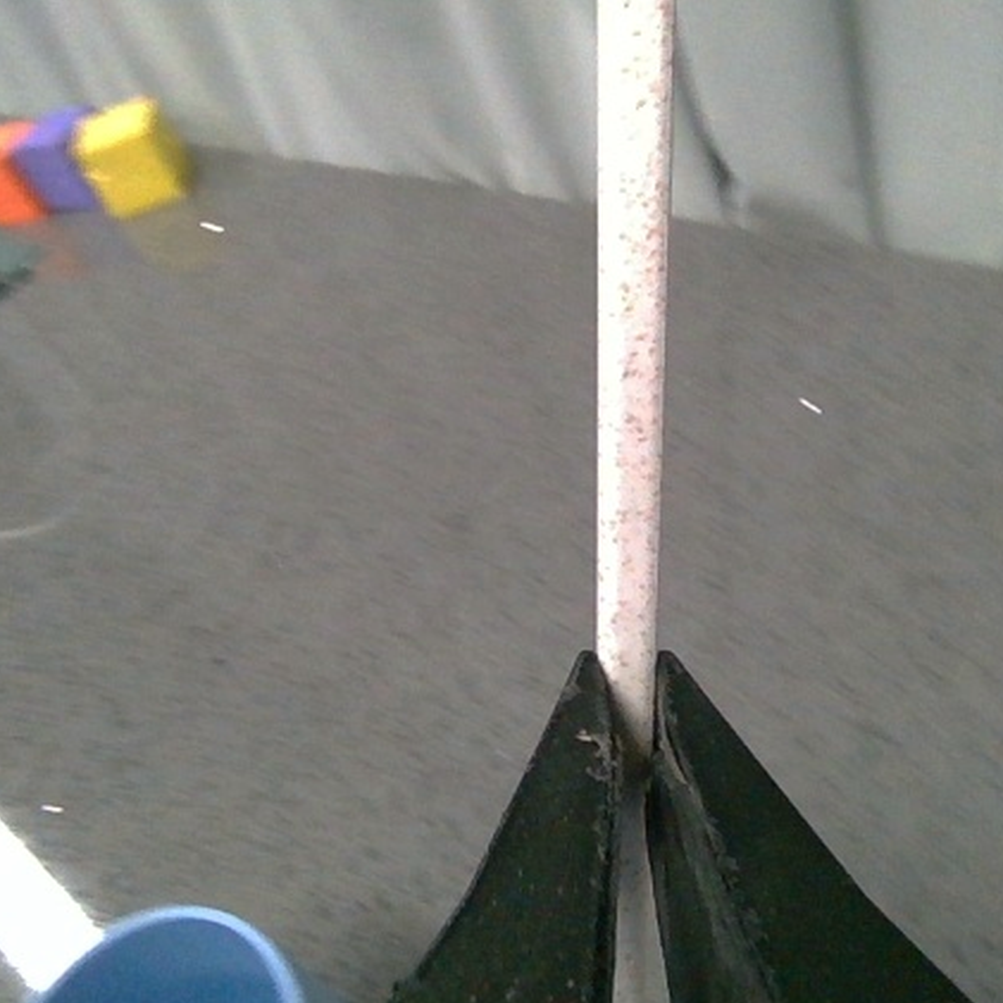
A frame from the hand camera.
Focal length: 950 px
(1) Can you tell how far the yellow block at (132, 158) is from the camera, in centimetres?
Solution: I'd estimate 74.5 cm.
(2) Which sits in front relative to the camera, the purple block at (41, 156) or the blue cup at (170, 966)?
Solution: It's the blue cup.
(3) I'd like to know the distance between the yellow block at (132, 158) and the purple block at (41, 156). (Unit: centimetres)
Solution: Somewhere around 9.2 cm.
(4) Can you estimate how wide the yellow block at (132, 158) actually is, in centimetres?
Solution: Probably around 7.9 cm.
